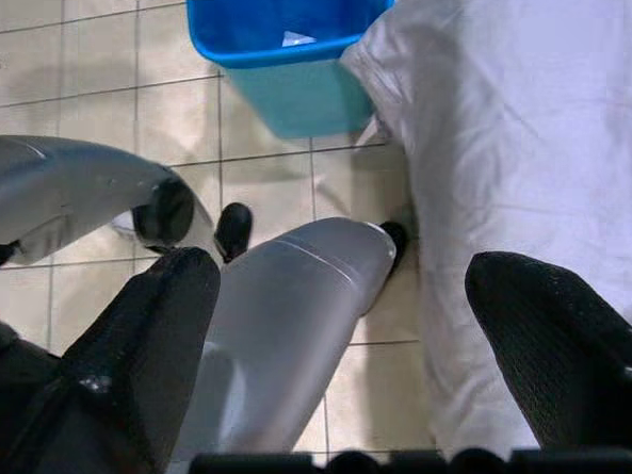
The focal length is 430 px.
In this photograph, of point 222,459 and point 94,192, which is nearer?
point 222,459

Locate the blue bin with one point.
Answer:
(296,48)

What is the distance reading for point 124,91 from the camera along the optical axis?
0.863 metres

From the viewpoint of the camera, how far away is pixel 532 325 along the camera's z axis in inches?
3.07

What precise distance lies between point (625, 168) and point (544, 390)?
0.896ft

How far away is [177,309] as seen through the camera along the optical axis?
7.9 cm

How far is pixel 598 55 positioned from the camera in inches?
11.56

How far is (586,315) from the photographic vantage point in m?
0.069

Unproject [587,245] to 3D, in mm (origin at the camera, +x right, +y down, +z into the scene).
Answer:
(178, 6, 281)

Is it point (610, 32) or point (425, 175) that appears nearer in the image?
point (610, 32)

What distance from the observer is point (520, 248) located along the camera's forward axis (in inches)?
11.46

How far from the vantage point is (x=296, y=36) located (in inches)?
30.63

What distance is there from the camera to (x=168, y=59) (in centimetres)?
85.4

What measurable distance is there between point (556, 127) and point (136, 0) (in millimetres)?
893

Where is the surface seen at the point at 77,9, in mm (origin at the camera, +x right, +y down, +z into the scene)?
(-502, -479, 903)

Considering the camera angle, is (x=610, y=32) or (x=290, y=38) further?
(x=290, y=38)

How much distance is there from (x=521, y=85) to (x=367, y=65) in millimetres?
187

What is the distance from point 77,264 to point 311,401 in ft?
2.572
